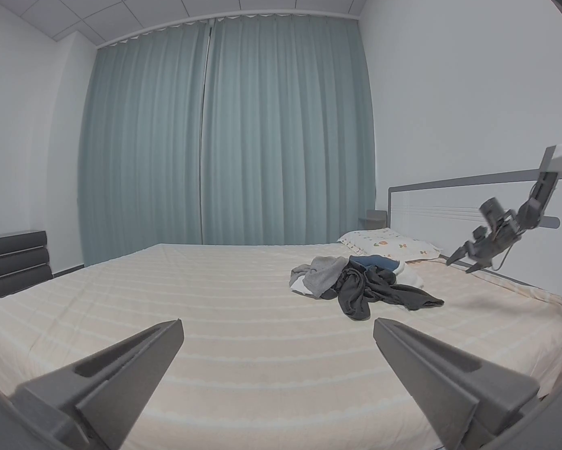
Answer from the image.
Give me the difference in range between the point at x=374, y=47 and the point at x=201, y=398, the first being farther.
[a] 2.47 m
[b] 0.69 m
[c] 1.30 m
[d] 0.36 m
c
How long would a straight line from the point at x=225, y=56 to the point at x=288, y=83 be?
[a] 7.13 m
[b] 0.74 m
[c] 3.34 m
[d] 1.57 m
b
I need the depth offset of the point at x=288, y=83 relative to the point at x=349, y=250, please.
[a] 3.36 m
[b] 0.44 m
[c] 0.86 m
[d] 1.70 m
b
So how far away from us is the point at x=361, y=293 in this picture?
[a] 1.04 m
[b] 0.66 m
b
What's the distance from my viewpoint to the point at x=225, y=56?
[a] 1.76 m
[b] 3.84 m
a
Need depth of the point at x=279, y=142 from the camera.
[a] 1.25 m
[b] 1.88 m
b
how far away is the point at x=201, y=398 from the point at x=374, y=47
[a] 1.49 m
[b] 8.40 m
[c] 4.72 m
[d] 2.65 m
d
